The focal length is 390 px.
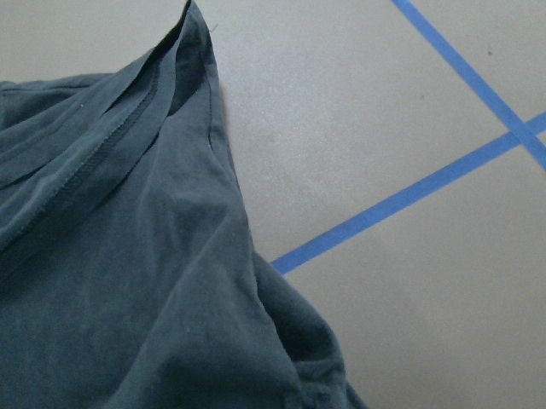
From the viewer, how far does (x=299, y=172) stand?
245 mm

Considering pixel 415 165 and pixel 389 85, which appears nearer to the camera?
pixel 415 165

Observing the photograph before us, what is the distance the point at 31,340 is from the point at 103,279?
48mm

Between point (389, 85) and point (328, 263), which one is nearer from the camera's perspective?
point (328, 263)

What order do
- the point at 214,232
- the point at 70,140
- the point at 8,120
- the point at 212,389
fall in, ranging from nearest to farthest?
the point at 212,389 → the point at 214,232 → the point at 70,140 → the point at 8,120

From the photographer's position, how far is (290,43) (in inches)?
11.13

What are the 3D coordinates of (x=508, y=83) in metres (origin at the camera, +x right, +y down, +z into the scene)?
(0.148, -0.076, 0.249)

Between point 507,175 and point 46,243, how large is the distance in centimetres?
26.5

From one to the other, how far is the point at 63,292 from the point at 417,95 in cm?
24.2

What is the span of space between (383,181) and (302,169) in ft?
0.162

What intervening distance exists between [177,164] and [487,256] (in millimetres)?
175

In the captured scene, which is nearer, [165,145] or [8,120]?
[165,145]

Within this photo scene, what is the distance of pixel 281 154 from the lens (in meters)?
0.251

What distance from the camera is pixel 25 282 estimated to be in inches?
8.63

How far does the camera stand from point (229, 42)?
0.291 metres

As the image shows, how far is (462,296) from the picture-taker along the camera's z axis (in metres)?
0.207

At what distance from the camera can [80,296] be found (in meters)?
0.214

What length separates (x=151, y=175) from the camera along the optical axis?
0.696 feet

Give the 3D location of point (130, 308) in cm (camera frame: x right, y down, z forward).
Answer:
(-7.5, 5.4, 20.4)

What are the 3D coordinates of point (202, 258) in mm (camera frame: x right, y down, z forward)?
(-31, 24, 170)

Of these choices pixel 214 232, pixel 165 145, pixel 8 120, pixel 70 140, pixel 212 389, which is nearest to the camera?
pixel 212 389

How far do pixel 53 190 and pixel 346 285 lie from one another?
0.169m

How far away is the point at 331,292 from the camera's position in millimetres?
216
